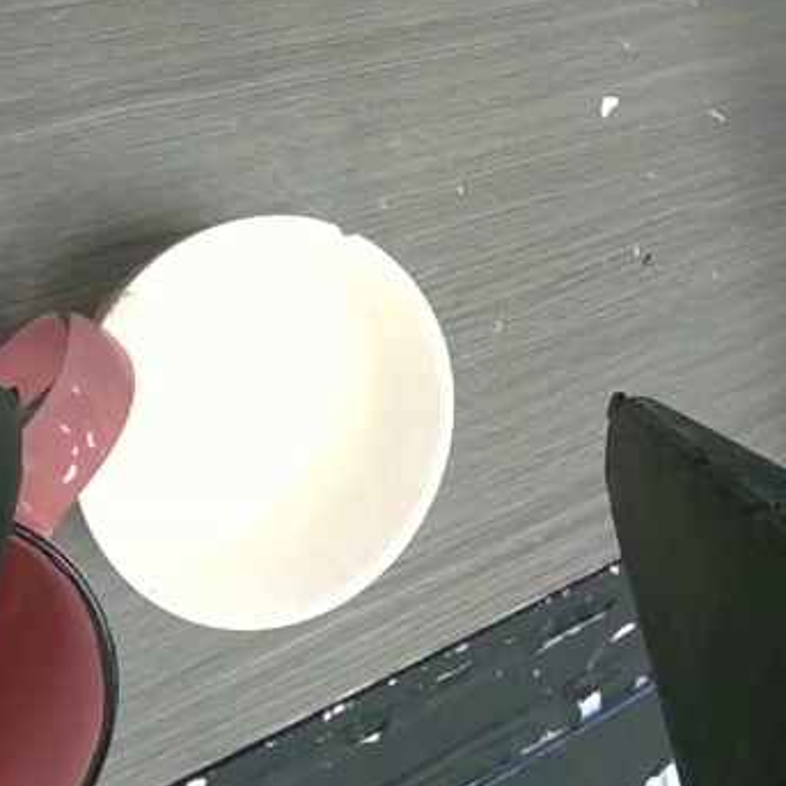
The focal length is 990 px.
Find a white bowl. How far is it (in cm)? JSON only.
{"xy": [257, 500], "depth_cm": 31.9}
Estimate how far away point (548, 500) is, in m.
0.406
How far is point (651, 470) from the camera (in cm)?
12.8
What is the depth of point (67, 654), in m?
0.204
